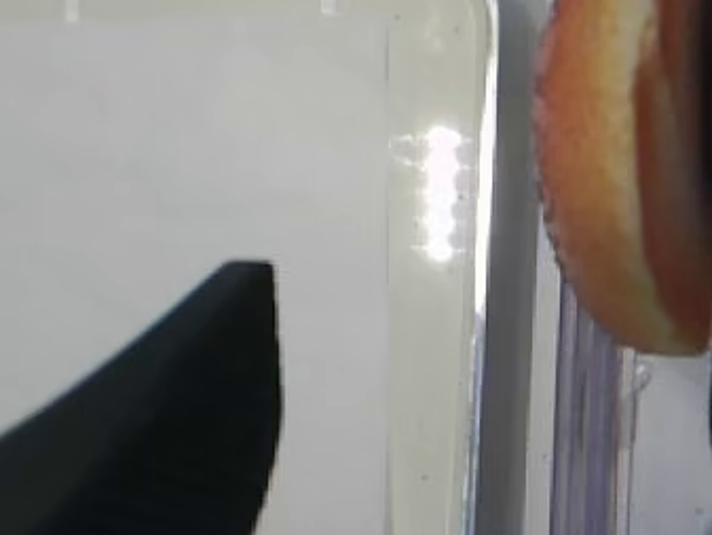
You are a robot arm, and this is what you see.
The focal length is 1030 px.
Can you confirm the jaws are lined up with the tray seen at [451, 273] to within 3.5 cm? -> no
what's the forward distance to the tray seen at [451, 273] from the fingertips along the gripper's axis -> Ignoring sideways offset, the tray seen at [451, 273] is ahead of the fingertips along the gripper's axis by 0.13 m.
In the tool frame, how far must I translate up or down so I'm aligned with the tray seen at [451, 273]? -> The TCP, moving up or down in the gripper's frame to center on the tray seen at [451, 273], needs to go 0.07 m down.
